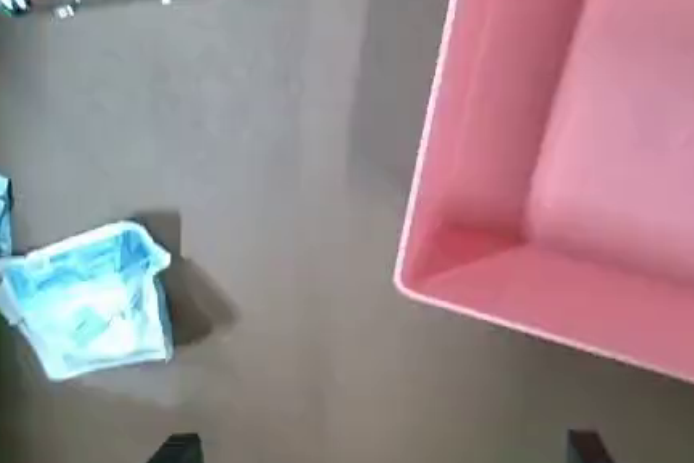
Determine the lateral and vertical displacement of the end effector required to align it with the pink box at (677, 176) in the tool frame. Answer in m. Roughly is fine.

To line the gripper up with the pink box at (677, 176) in its own frame, it should move 0.18 metres right and 0.05 metres up.

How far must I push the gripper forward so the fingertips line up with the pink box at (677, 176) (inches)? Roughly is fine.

About 11 inches.

